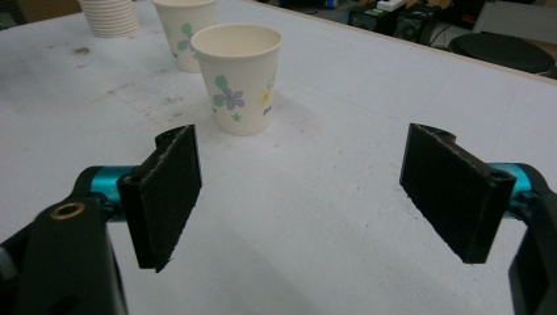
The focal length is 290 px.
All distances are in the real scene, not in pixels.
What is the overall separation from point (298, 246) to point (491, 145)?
208 millimetres

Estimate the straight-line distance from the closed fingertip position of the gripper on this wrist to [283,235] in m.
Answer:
0.088

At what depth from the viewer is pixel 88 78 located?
0.344 m

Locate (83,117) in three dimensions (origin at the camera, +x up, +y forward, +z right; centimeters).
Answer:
(4.0, 28.4, -19.5)

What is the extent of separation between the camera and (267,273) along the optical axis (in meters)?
0.169

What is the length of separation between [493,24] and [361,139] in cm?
171.5

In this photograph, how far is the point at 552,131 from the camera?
0.274 metres

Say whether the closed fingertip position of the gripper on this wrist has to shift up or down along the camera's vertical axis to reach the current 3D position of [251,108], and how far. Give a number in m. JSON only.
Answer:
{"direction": "up", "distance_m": 0.048}

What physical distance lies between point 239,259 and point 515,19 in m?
1.885

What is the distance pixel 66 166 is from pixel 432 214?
0.870 feet

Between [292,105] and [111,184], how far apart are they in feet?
0.786

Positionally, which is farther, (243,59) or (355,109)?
(355,109)

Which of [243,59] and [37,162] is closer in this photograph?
[243,59]

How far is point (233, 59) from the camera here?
0.206 meters

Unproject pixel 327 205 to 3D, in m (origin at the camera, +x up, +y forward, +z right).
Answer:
(-0.035, 0.206, 0.036)

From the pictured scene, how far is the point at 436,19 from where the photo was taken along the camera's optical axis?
1666 mm

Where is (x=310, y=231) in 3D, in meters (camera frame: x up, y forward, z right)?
(-0.050, 0.190, 0.022)

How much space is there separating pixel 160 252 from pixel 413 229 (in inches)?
6.65

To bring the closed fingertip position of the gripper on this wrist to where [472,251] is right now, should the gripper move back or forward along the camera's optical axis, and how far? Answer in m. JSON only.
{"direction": "back", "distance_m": 0.035}

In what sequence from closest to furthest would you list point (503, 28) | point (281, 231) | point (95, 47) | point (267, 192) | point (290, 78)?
point (281, 231) < point (267, 192) < point (290, 78) < point (95, 47) < point (503, 28)

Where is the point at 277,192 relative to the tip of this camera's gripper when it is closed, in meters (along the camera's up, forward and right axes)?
(-0.020, 0.102, -0.009)

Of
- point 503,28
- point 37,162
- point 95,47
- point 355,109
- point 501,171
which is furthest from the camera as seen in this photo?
point 503,28

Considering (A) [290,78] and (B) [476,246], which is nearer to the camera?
(B) [476,246]

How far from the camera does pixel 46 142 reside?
0.837 ft

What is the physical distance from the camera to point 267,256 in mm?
177

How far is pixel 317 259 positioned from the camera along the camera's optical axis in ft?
0.577

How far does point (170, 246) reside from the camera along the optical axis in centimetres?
8.5
